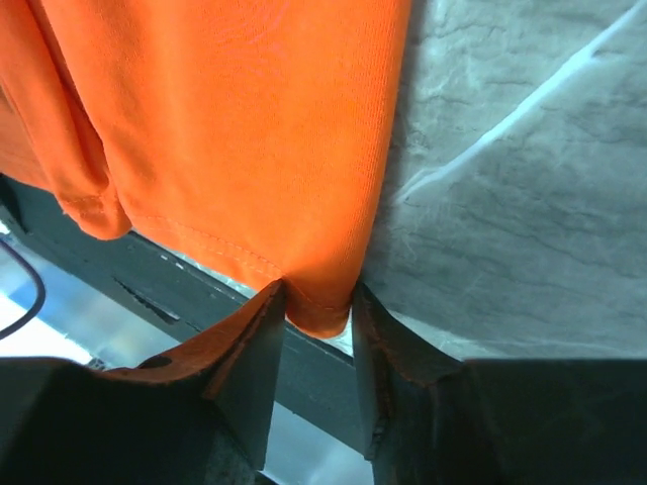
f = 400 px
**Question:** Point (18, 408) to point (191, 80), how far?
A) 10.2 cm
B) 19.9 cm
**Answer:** A)

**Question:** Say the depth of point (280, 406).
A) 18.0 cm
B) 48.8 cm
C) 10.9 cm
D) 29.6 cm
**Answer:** D)

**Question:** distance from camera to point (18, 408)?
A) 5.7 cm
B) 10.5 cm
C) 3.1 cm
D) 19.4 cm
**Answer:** C)

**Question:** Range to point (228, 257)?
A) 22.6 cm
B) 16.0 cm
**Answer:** B)

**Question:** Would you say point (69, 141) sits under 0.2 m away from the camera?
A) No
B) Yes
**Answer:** B)

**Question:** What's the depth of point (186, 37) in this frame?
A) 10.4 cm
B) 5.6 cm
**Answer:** A)

